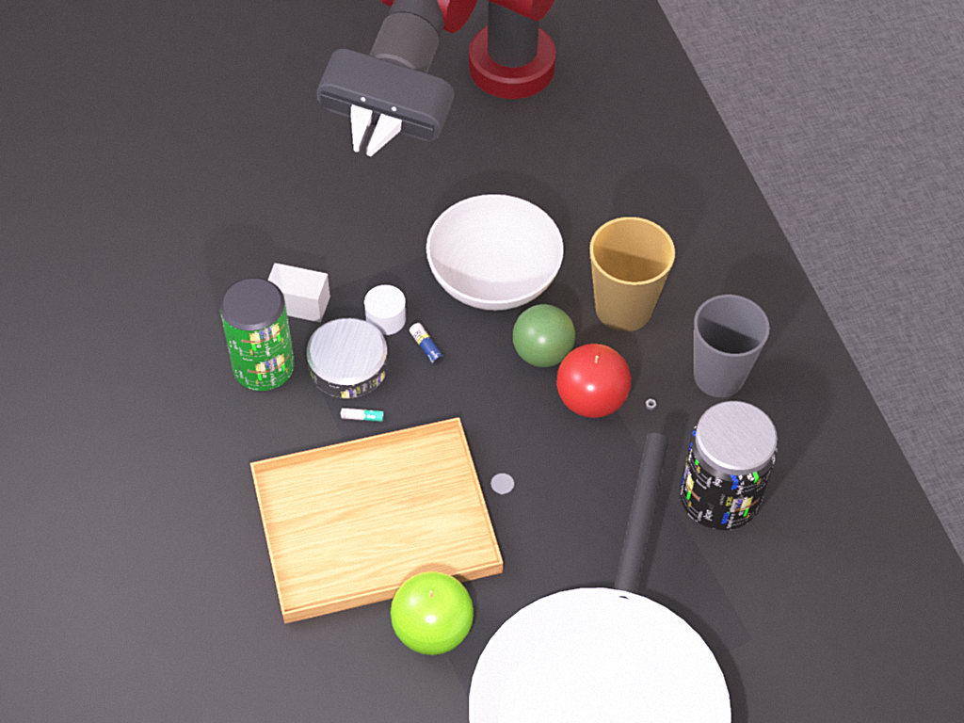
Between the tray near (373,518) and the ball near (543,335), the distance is 0.26 metres.
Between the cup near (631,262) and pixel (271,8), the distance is 0.61 metres.
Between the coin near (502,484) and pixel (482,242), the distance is 0.31 metres.
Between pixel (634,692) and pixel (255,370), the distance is 0.51 metres.
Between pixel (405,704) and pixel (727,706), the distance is 0.30 metres.
